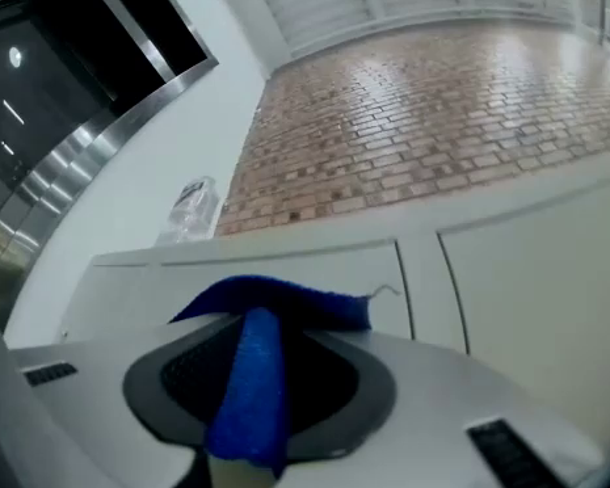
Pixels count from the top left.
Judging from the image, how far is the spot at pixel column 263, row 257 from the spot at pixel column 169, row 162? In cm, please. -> 69.6 cm
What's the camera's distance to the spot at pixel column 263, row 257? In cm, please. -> 17.4 cm
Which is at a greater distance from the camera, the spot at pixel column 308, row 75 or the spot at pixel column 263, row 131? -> the spot at pixel column 308, row 75
